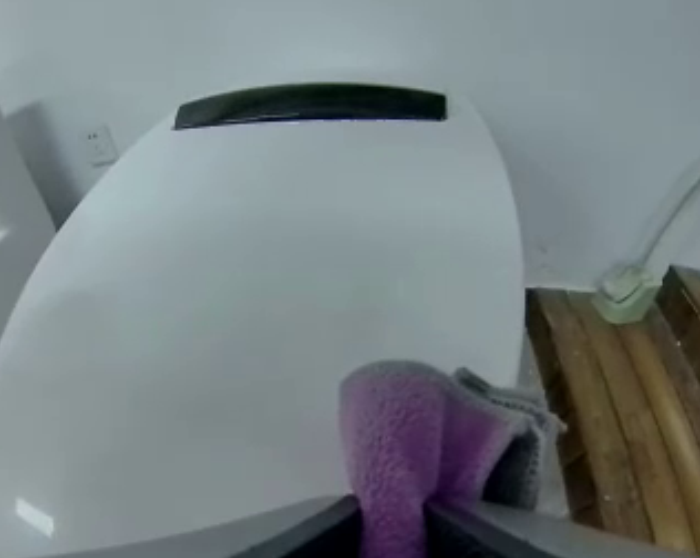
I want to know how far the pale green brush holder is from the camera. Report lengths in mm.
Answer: From the lens, the pale green brush holder is about 569 mm away.
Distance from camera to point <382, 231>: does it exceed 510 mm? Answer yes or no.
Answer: no
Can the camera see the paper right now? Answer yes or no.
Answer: no
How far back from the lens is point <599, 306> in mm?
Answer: From where the picture was taken, point <599, 306> is about 633 mm away.
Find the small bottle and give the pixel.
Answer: I don't see any small bottle in this image.
